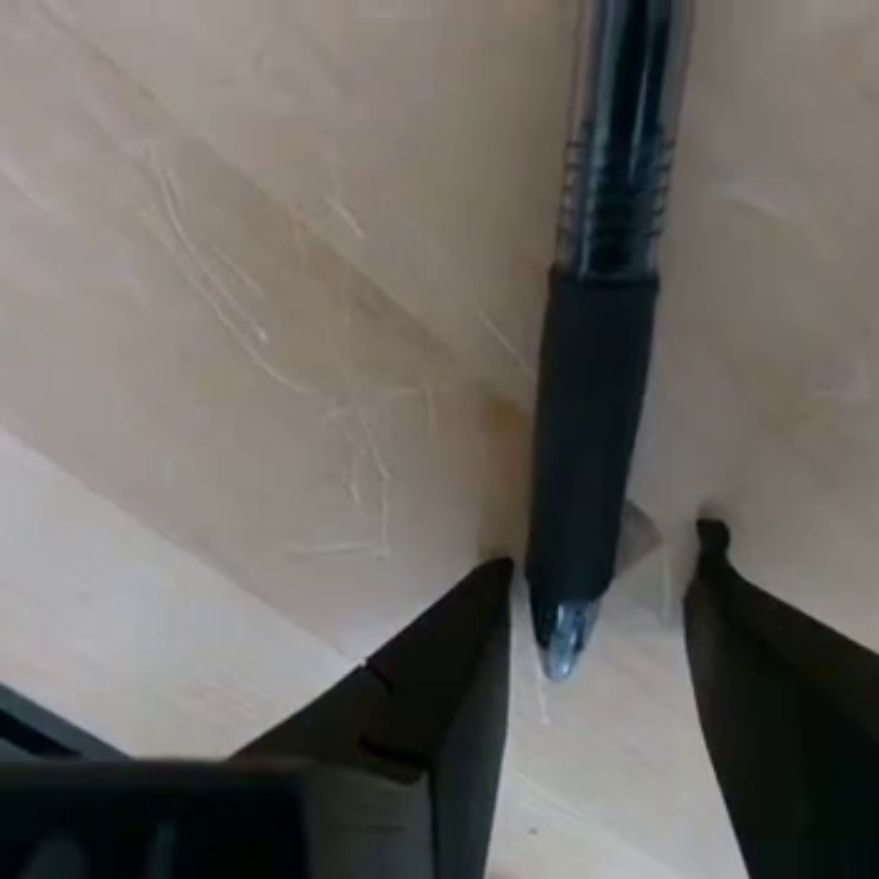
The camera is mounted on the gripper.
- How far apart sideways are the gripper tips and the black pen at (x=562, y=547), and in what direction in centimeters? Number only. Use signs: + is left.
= 0.5
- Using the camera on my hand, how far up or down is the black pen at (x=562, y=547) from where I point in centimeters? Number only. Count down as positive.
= -1.0
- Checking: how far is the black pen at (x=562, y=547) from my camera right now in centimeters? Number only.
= 9.9
